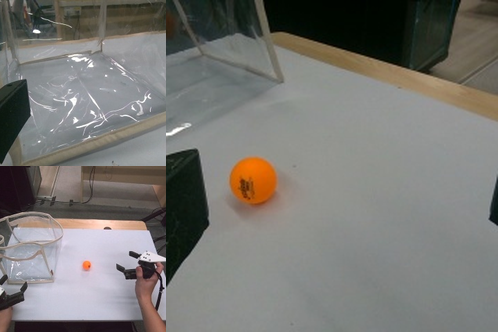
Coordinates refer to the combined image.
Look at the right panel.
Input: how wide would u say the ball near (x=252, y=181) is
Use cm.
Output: Something like 3.8 cm.
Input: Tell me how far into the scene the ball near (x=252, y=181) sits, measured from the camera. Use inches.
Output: That's 9.5 in.
